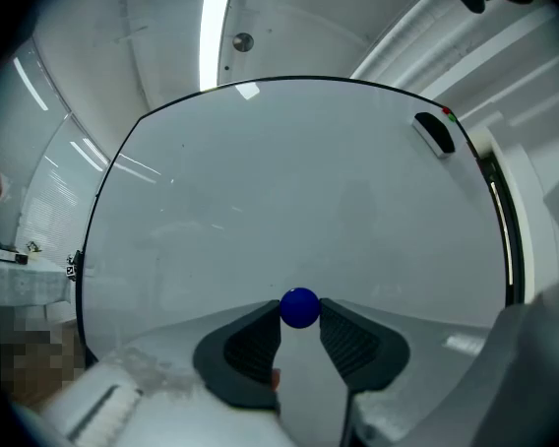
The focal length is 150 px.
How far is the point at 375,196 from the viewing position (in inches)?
7.47

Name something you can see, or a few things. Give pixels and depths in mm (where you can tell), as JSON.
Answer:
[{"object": "whiteboard", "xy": [300, 195], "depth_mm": 206}, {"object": "eraser", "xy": [435, 133]}, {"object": "small blue ball magnet", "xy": [300, 307], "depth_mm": 100}]

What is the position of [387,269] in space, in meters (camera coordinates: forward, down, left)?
(0.161, 0.061, -0.140)

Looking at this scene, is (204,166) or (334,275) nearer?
(334,275)

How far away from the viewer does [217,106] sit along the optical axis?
309mm

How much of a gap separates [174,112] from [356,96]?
0.513m

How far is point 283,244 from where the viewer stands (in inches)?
7.51

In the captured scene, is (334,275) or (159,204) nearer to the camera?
(334,275)

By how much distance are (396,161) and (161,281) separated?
439mm

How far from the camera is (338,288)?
16.5 centimetres

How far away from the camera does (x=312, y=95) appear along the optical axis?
0.275 metres

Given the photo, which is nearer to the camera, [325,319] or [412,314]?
[325,319]

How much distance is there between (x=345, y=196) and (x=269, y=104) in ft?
0.884

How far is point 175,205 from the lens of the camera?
236 mm

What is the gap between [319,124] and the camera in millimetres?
243

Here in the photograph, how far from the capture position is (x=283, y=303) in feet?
0.336

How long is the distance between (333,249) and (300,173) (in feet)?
0.397

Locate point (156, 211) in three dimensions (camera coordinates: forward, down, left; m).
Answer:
(0.240, -0.022, 0.231)
